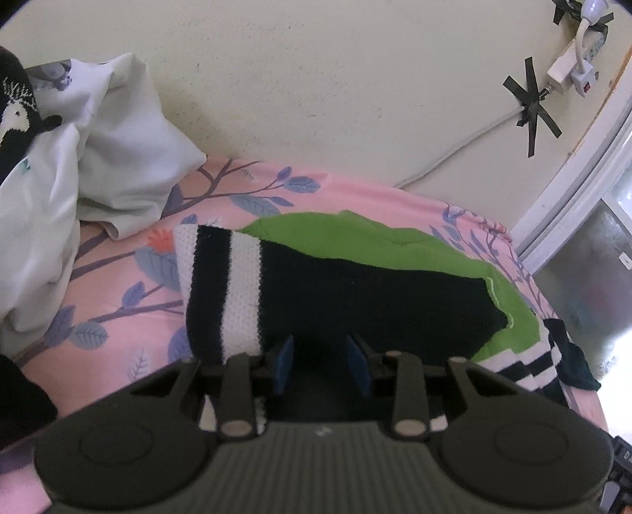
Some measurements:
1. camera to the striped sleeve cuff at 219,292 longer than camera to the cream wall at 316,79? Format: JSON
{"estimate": false}
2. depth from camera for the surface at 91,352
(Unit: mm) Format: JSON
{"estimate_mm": 113}
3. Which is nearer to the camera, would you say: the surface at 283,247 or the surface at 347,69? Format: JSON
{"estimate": "surface at 283,247"}
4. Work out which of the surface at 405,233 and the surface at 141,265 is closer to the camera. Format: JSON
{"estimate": "surface at 141,265"}
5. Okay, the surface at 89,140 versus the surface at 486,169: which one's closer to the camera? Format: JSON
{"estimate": "surface at 89,140"}
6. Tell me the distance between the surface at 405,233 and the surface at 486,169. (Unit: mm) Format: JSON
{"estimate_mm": 222}
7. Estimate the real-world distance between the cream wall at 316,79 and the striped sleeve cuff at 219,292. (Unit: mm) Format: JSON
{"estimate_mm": 220}
